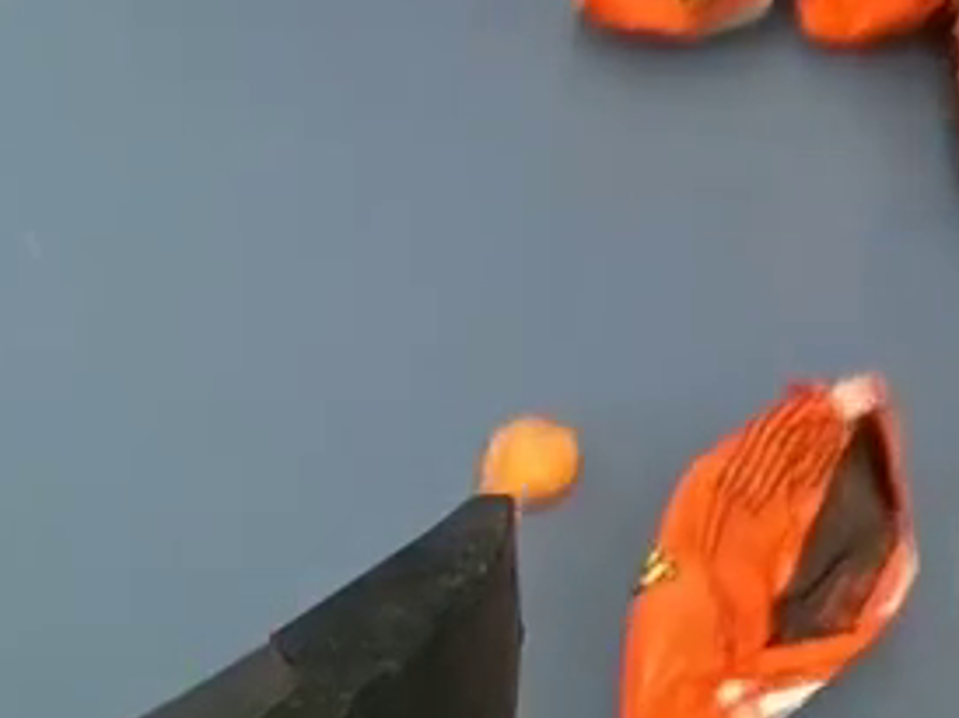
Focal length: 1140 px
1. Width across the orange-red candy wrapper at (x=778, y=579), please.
3.9cm
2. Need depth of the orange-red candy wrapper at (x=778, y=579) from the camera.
18.2cm
